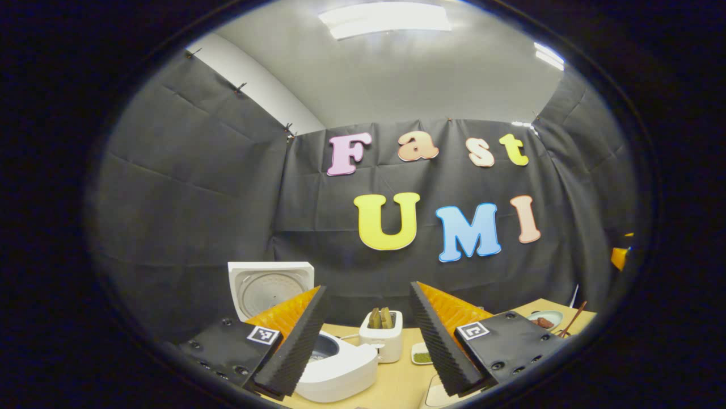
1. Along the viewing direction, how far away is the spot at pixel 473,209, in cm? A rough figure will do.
84
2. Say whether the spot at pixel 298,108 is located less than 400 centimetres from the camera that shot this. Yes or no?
Yes
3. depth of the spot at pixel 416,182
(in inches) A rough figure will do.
38
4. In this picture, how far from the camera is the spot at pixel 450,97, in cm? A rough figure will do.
196
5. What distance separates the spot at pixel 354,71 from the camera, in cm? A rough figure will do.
181
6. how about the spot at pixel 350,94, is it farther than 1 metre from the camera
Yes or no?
Yes
